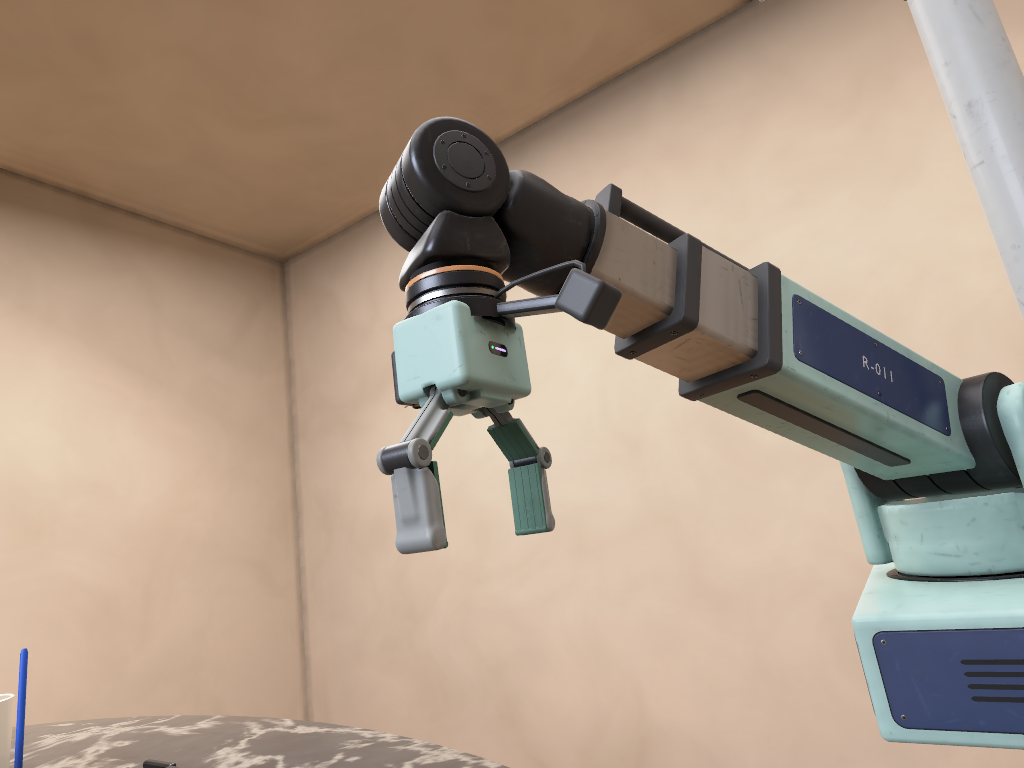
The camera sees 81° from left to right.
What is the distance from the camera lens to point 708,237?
211.9 cm

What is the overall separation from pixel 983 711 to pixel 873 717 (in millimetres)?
1618

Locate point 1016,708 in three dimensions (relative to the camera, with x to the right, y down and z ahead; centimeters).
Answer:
(34.3, 22.0, 40.4)

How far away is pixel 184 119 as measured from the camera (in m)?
2.31

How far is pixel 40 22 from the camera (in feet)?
6.02

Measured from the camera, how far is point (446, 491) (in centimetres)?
263.4

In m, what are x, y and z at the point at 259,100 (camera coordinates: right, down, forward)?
(-0.963, -1.081, 2.268)

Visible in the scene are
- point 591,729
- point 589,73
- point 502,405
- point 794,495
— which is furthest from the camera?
point 589,73

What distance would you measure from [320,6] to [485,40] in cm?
56.9

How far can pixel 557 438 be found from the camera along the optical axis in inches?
92.82

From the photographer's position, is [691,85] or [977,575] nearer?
[977,575]

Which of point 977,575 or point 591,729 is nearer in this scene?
point 977,575

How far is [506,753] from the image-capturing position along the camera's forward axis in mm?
2312

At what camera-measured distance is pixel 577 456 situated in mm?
2299

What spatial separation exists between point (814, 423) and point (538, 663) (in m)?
2.05

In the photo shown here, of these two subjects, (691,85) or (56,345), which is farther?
(56,345)

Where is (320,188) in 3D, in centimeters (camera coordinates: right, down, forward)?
(-92.2, -94.1, 286.3)

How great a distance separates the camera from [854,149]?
1.89 meters

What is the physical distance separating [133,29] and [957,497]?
2.45 meters

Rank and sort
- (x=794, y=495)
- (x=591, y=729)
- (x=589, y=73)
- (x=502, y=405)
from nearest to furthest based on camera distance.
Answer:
(x=502, y=405) → (x=794, y=495) → (x=591, y=729) → (x=589, y=73)

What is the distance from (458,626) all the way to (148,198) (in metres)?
2.39

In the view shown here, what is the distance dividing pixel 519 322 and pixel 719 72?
1.19 metres

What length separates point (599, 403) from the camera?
89.57 inches
